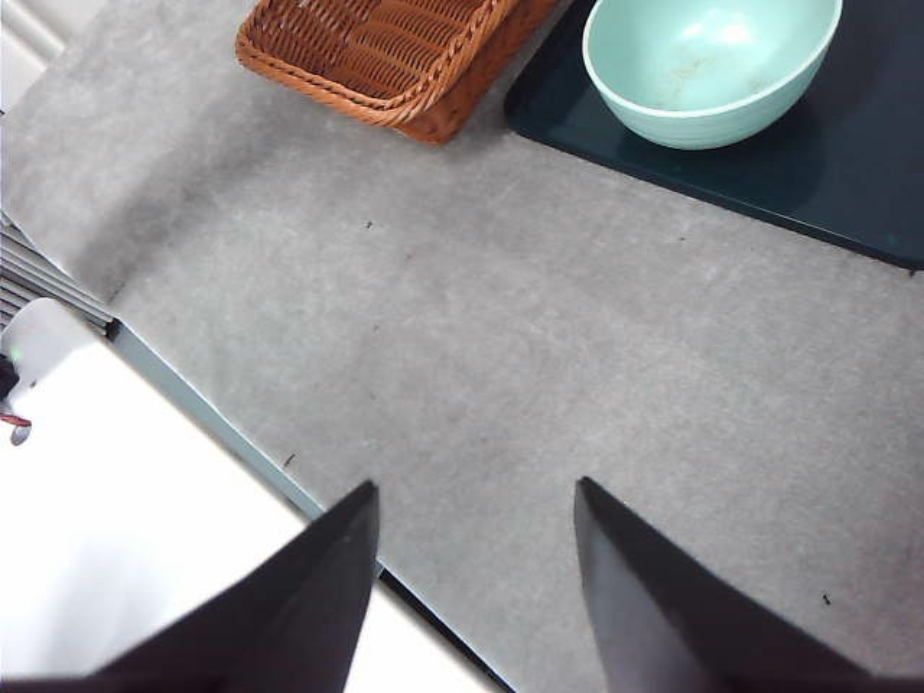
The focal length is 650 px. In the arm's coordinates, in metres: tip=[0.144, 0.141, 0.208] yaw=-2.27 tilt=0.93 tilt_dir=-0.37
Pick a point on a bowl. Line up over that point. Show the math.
Bowl: at (695, 72)
Going straight down, the gripper lands at: (648, 609)
Offset right in the image ~ 0.063 m
Offset up in the image ~ 0.278 m
Image right, in the arm's axes = (cos(yaw), sin(yaw)) = (cos(-2.27), sin(-2.27)) = (-0.644, -0.765)
Image up, in the arm's axes = (-sin(yaw), cos(yaw)) = (0.765, -0.644)
Move = offset right * image right + offset up * image up = 0.063 * (-0.644, -0.765) + 0.278 * (0.765, -0.644) = (0.172, -0.227) m
Target = tip + move = (0.144, 0.141) + (0.172, -0.227) = (0.316, -0.086) m
Distance to move = sqrt(0.172**2 + (-0.227)**2) = 0.285 m
Lined up before the move (within 0.02 m)? 0.285 >= 0.02, so no
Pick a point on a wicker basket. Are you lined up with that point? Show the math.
Wicker basket: at (409, 65)
Going straight down, the gripper lands at: (648, 609)
Offset right in the image ~ -0.117 m
Offset up in the image ~ 0.356 m
Image right, in the arm's axes = (cos(yaw), sin(yaw)) = (cos(-2.27), sin(-2.27)) = (-0.644, -0.765)
Image up, in the arm's axes = (-sin(yaw), cos(yaw)) = (0.765, -0.644)
Move = offset right * image right + offset up * image up = -0.117 * (-0.644, -0.765) + 0.356 * (0.765, -0.644) = (0.348, -0.140) m
Target = tip + move = (0.144, 0.141) + (0.348, -0.140) = (0.492, 0.001) m
Distance to move = sqrt(0.348**2 + (-0.140)**2) = 0.375 m
Lined up (within 0.02 m)? 0.375 >= 0.02, so no
